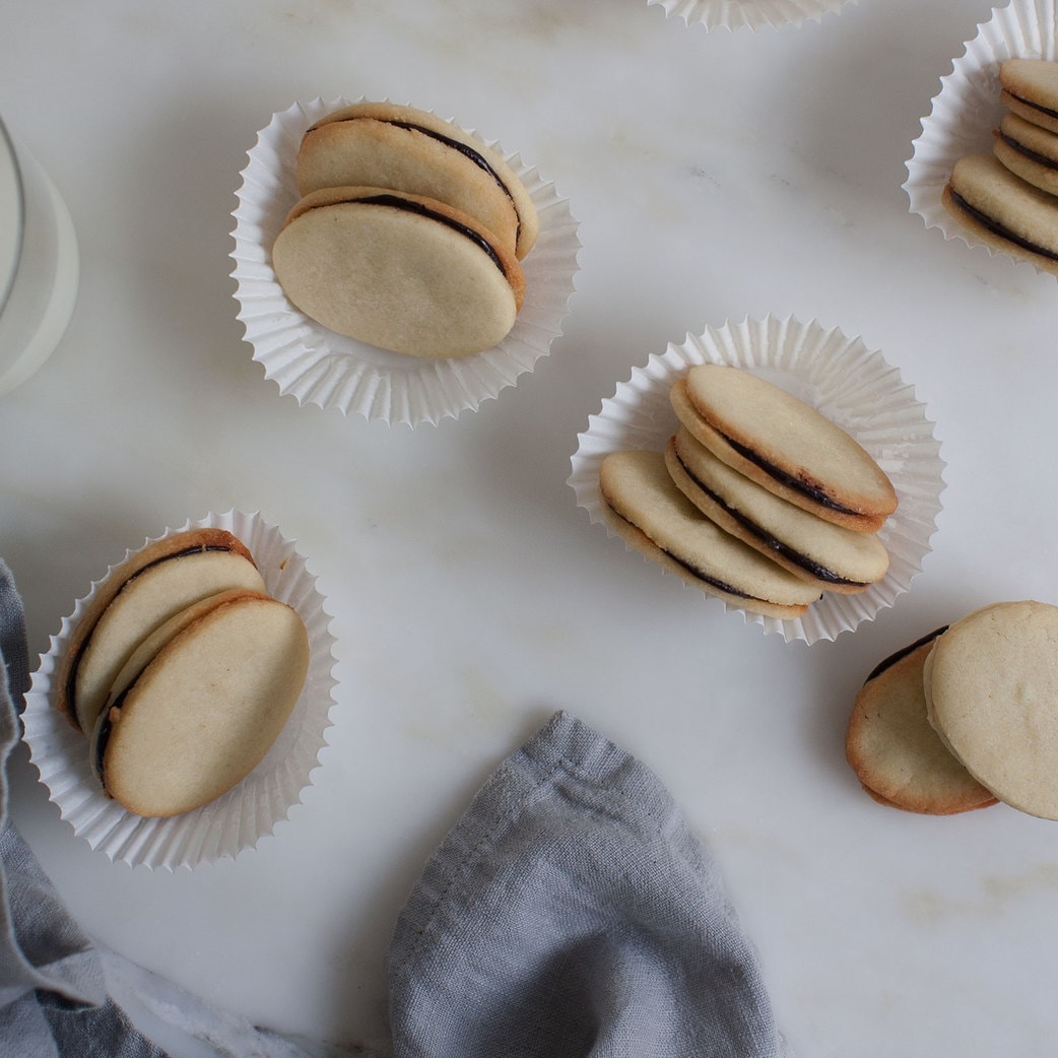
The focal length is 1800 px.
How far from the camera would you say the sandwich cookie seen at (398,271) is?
14.7 inches
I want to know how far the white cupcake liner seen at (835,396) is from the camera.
16.1 inches
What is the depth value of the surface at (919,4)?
16.7 inches
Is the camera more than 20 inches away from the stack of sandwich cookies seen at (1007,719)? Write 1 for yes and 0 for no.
0
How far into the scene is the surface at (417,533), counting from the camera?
16.4 inches
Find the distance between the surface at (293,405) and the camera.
16.4 inches
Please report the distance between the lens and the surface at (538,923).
16.1 inches
